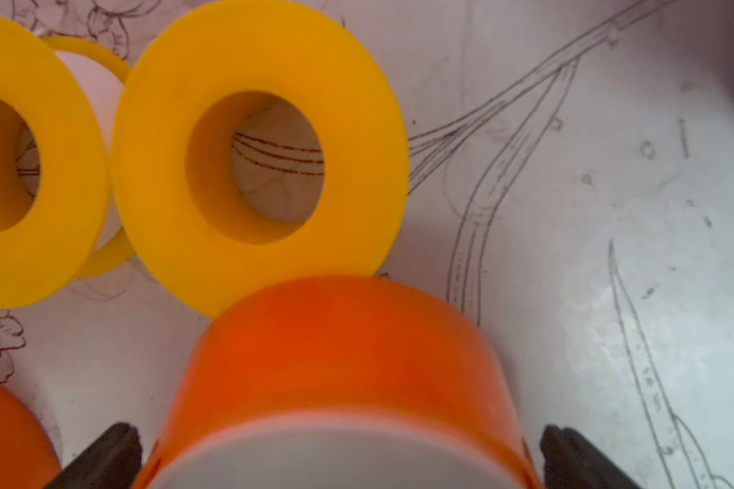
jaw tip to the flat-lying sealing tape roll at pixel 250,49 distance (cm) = 7.8
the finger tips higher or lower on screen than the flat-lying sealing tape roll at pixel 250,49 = lower
